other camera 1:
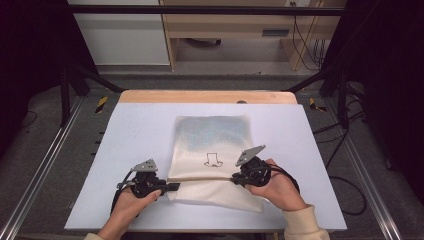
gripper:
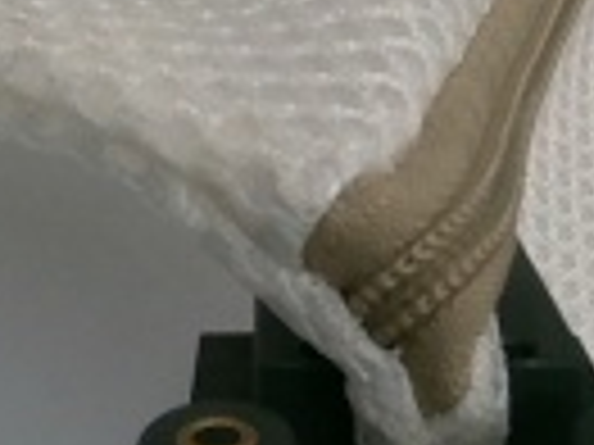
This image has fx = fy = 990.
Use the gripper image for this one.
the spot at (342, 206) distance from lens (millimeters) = 72
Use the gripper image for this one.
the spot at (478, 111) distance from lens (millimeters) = 85
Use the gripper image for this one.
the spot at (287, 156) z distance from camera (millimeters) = 73
